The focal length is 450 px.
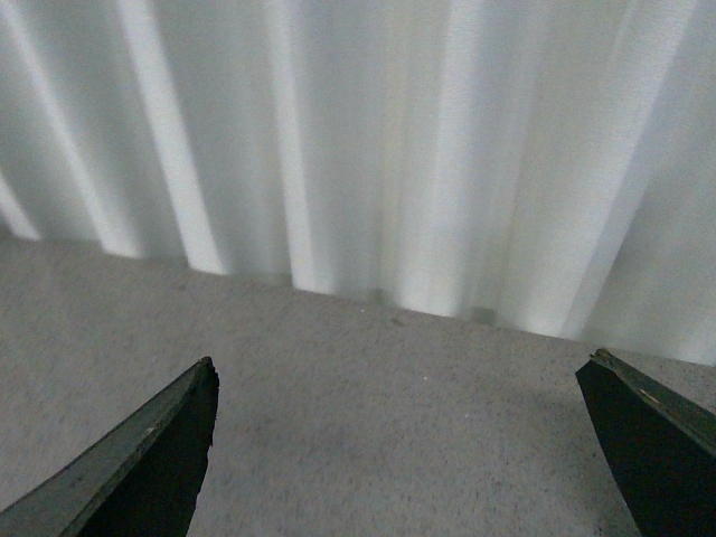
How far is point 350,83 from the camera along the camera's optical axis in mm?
434

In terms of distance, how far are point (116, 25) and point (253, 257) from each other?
295 mm

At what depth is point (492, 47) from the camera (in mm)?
376

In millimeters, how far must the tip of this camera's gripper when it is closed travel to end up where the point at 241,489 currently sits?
310

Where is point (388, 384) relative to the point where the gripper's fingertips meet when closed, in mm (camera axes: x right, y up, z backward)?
(23, -90, -354)

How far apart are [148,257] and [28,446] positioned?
0.294m

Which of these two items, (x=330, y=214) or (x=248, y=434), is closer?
(x=248, y=434)

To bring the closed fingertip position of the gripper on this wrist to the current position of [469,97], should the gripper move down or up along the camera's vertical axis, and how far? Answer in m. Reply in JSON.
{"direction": "up", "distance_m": 0.182}

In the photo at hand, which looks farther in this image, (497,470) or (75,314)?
(75,314)

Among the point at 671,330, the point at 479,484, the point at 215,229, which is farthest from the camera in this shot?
the point at 215,229

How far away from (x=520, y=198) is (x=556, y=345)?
0.609 ft

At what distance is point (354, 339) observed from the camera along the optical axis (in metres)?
0.508

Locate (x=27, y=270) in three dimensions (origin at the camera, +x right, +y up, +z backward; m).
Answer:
(-0.427, 0.006, -0.571)

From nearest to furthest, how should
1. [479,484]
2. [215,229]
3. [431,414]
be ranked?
[479,484] → [431,414] → [215,229]

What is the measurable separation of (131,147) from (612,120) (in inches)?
20.49

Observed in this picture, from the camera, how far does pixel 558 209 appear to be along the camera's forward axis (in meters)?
0.443

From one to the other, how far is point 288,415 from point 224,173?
0.964 feet

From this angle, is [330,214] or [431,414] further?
[330,214]

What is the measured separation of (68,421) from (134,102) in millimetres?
345

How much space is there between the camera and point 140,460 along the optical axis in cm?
6.9

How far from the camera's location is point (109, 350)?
467 mm

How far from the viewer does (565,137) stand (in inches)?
16.04

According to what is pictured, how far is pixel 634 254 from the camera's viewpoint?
45.6 cm

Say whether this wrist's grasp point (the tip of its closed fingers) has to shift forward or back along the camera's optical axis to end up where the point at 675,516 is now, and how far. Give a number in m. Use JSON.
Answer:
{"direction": "back", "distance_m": 0.027}

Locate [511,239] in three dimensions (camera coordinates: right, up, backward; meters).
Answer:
(0.167, 0.038, -0.485)

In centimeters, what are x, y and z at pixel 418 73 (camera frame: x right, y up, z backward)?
(5.7, 18.7, -41.3)

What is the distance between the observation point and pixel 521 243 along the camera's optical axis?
0.481 m
